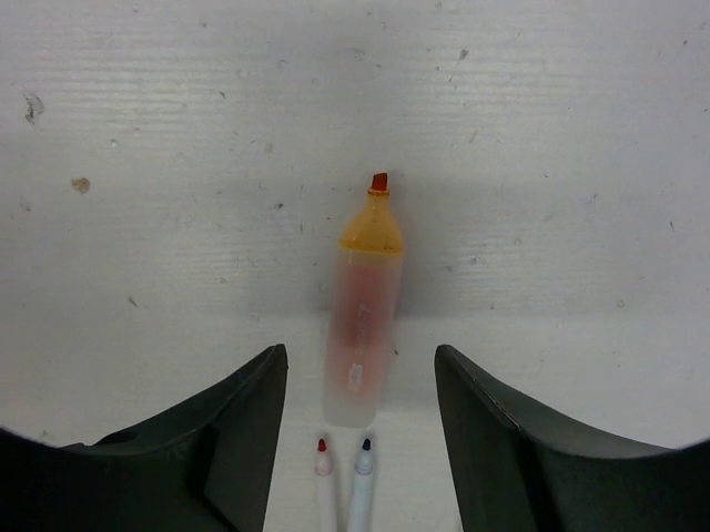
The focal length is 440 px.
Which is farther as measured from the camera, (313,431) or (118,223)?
(313,431)

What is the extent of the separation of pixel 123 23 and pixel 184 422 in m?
0.121

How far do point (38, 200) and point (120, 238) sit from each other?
3.0 centimetres

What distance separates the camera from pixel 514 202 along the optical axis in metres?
0.149

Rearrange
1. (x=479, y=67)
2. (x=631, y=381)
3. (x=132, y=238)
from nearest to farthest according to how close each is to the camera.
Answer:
1. (x=479, y=67)
2. (x=132, y=238)
3. (x=631, y=381)

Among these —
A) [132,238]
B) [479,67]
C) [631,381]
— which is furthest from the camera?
[631,381]

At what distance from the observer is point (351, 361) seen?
17.0 centimetres

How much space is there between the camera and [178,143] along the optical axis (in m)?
0.143

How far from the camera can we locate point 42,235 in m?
0.154

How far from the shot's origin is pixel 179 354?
0.172 meters

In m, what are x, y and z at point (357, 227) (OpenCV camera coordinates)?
(-0.002, -0.015, 0.147)

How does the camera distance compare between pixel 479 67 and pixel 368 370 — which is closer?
pixel 479 67

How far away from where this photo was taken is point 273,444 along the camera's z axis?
0.122m

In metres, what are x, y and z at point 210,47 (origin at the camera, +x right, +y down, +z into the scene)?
(-0.047, -0.069, 0.132)

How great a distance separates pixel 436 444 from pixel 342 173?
121 millimetres

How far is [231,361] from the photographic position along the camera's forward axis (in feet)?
0.568

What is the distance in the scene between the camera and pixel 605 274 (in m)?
0.158

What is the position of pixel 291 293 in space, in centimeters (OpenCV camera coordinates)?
(-2.7, 0.7, 16.2)

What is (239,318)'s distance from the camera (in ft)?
0.544

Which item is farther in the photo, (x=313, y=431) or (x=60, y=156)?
(x=313, y=431)

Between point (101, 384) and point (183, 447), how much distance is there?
0.136 metres

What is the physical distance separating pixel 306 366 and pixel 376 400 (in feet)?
0.106
